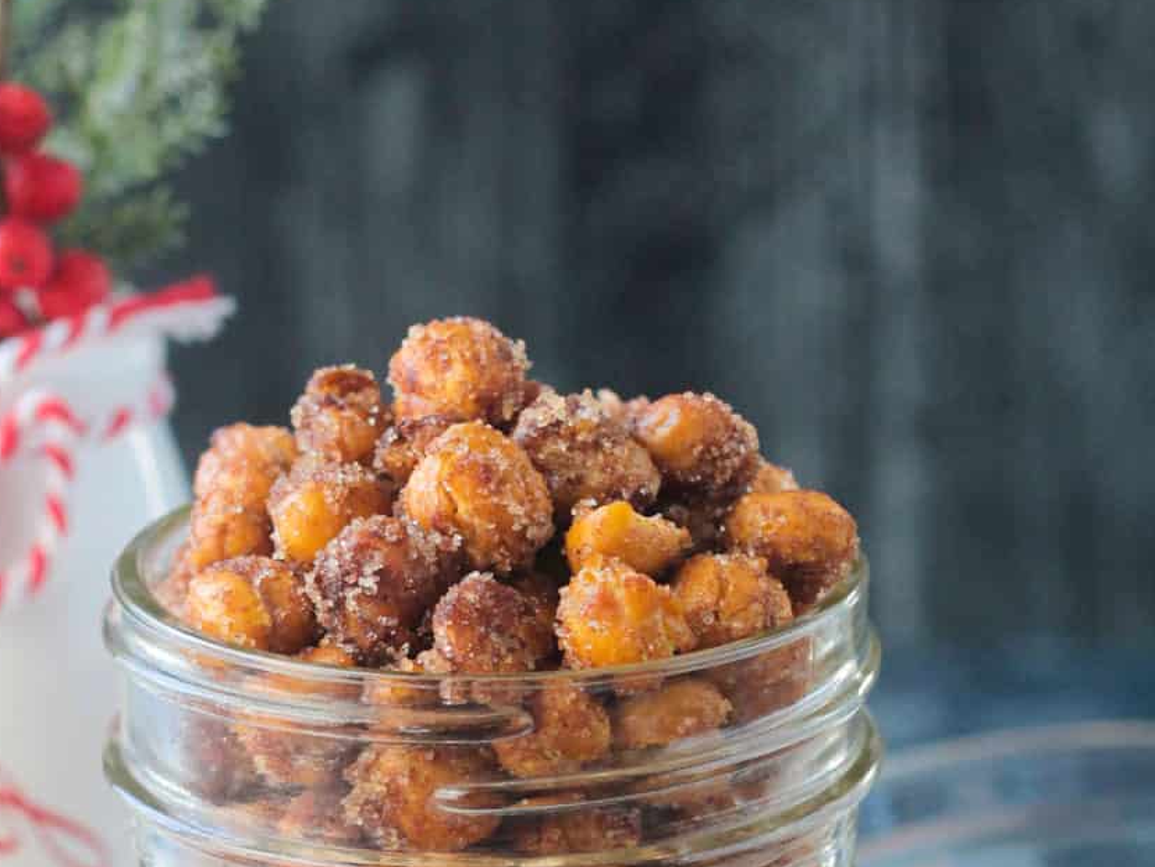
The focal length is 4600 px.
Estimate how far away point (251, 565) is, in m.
0.42
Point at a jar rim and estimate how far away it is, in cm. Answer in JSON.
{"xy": [415, 685], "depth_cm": 40.4}
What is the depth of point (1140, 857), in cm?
58.6
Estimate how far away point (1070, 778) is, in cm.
58.8
